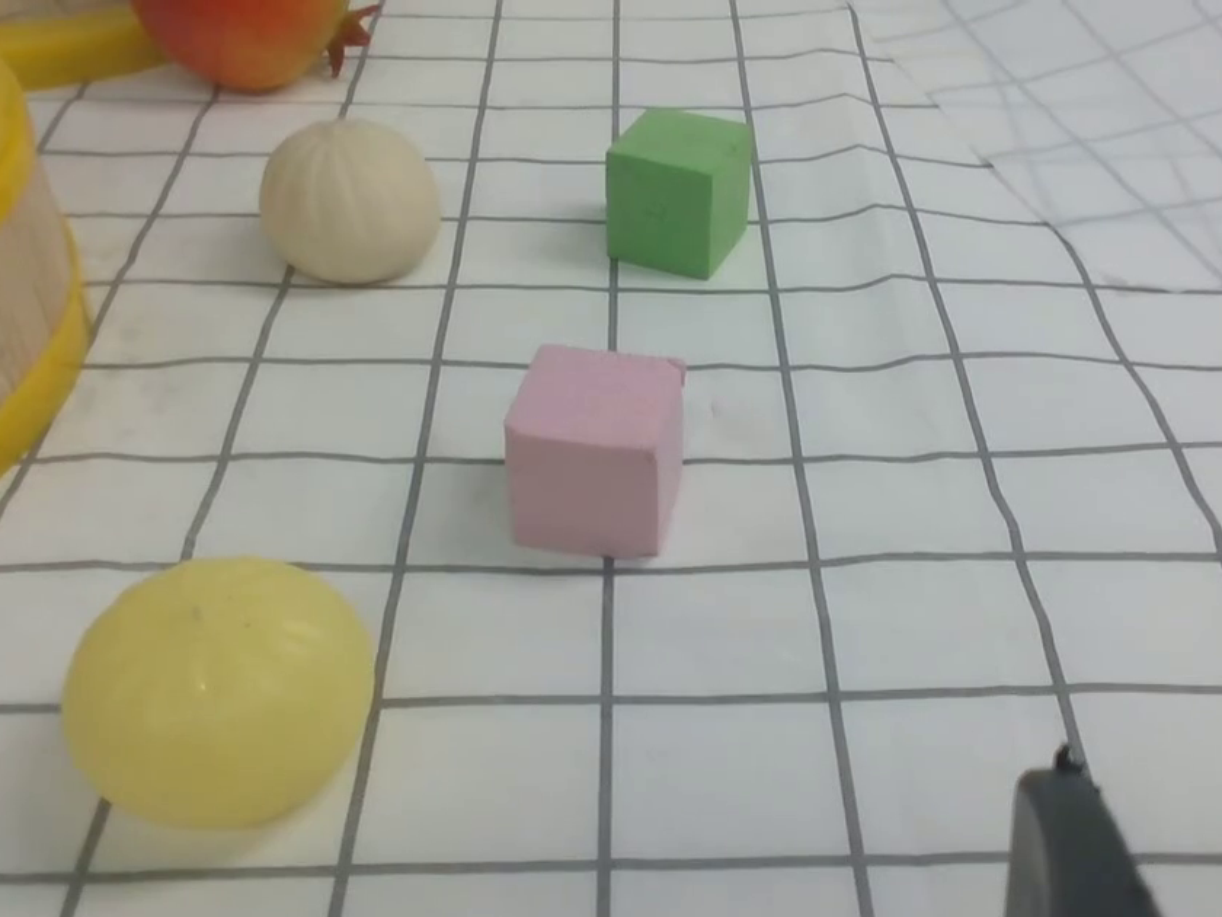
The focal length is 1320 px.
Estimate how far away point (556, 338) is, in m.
0.375
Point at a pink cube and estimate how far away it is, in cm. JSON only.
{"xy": [595, 412], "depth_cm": 29.4}
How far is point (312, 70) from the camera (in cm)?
49.4
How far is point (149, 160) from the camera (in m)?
0.445
